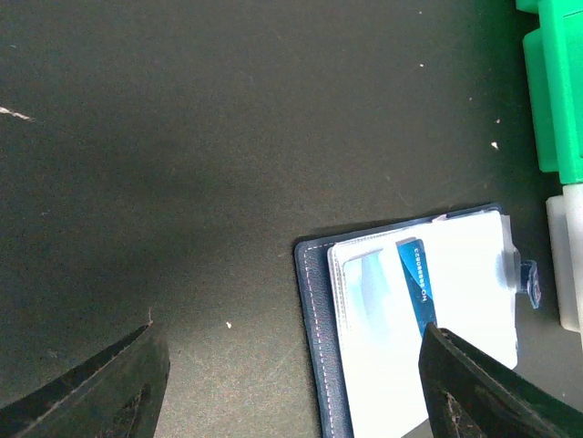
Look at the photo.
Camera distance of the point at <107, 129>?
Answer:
~12.3 centimeters
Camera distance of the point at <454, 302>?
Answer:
~19.3 centimeters
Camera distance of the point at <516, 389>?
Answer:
~6.1 centimeters
